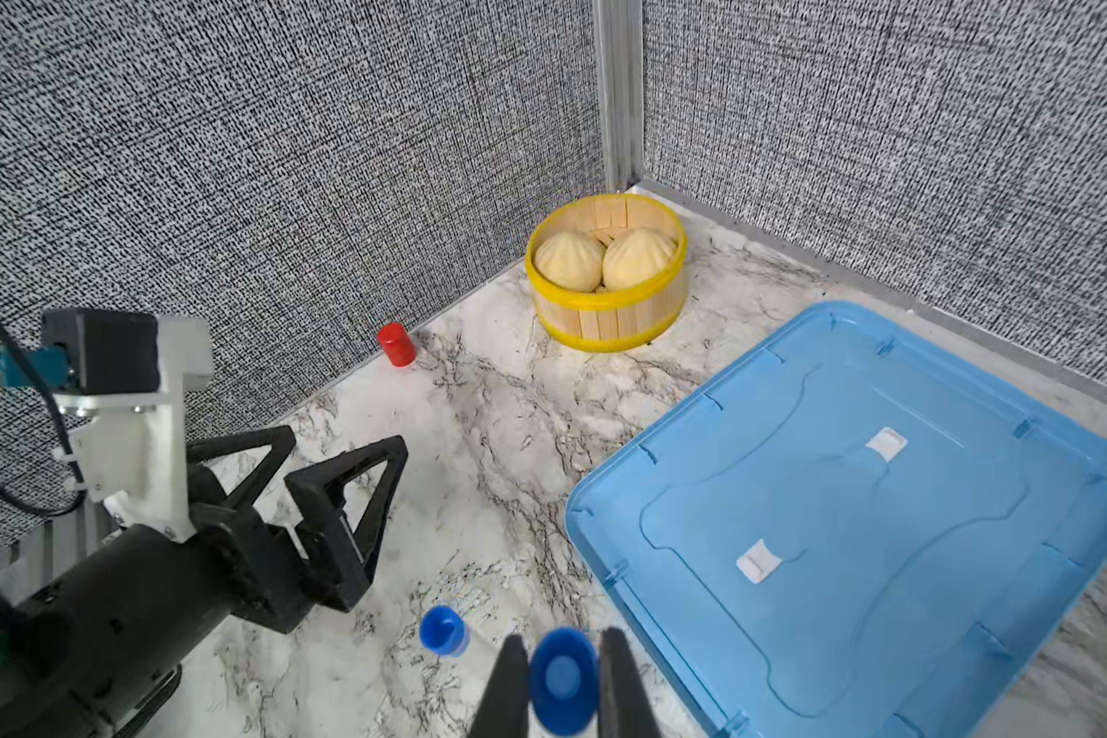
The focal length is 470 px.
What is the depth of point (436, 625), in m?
0.182
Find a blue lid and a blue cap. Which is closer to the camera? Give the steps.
Blue lid: at (852, 530), depth ≈ 32.4 cm
Blue cap: at (565, 671), depth ≈ 8.8 cm
Comparison: 8.8 < 32.4
Answer: blue cap
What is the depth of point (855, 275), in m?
0.492
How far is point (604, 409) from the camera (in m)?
0.430
